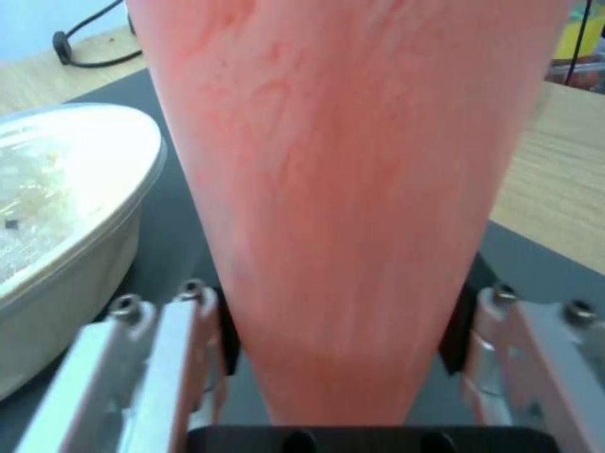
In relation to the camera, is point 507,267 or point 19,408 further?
point 507,267

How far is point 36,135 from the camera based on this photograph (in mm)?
208

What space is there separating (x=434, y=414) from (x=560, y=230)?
6.47 inches

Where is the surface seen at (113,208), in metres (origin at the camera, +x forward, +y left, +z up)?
(0.154, 0.096, 0.007)

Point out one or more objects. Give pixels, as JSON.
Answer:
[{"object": "cup", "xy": [352, 208]}]

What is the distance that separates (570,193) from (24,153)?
16.40 inches

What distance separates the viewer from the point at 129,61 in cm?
46.8

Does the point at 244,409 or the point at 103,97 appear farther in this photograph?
the point at 103,97

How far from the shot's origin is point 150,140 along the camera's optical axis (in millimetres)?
197

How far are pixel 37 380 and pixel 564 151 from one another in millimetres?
435

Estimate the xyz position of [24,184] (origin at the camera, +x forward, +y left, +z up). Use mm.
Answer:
(208, 190, 22)

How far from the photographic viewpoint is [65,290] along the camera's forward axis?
15.0 cm

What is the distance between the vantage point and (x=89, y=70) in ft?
1.479

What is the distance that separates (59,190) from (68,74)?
1.064 feet

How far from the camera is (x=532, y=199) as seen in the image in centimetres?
25.3

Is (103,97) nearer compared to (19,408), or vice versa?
(19,408)

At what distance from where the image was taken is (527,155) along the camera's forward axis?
0.950 feet

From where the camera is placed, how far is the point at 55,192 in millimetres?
212
